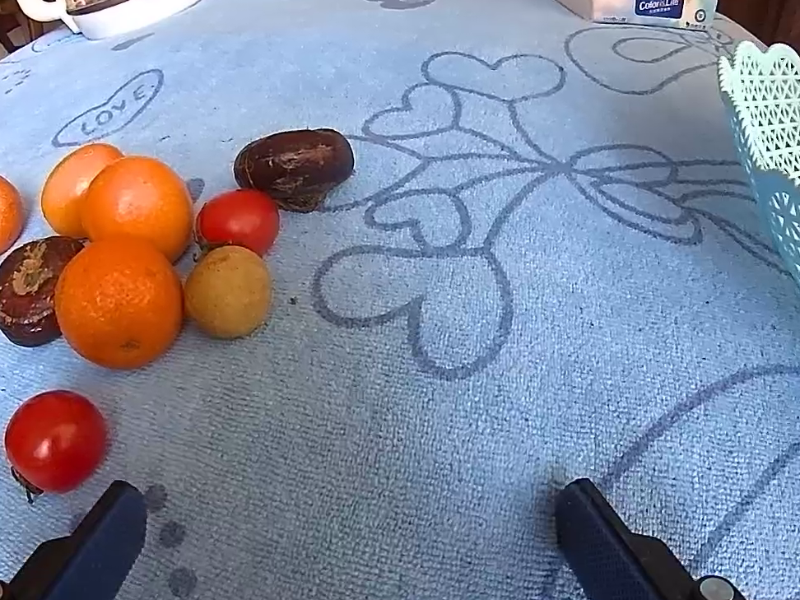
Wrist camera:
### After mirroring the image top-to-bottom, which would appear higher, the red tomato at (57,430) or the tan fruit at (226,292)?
the red tomato

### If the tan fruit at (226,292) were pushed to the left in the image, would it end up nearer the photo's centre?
no

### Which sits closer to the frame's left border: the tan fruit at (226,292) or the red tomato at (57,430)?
the red tomato

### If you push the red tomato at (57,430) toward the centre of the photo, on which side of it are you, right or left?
left

